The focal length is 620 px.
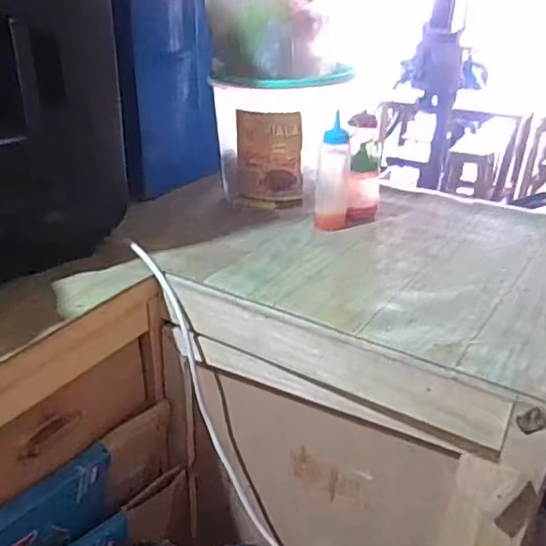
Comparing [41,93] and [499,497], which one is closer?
[499,497]

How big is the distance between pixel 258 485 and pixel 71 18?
774mm

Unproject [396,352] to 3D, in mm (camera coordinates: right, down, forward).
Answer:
(150, 98, 765)

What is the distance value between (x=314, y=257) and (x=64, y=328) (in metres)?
0.407

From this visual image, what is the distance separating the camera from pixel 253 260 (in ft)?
3.250

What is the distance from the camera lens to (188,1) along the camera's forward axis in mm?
1292

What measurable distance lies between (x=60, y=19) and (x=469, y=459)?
0.764 meters

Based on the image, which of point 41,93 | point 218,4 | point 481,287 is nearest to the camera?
point 41,93

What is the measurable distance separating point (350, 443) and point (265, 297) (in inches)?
10.73

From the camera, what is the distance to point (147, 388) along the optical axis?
1.002 metres

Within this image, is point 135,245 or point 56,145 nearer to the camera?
point 56,145

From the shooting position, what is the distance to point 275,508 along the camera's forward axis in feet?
3.386

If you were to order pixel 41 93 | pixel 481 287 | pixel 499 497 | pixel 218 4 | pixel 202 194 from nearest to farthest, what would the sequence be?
pixel 499 497 → pixel 41 93 → pixel 481 287 → pixel 218 4 → pixel 202 194

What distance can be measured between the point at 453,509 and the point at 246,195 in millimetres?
630

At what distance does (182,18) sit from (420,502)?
3.379ft

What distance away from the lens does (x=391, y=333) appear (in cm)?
80.7

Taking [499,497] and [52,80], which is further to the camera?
[52,80]

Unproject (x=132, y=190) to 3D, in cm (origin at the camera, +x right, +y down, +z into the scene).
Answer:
(-27.5, -16.0, 120.5)

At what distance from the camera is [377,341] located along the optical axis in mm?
791

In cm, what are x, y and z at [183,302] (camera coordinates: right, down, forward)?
(-13.7, 4.6, 93.0)

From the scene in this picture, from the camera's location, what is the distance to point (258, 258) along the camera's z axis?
1002 millimetres

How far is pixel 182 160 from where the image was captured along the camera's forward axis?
1.417m

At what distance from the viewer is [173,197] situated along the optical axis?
4.130ft
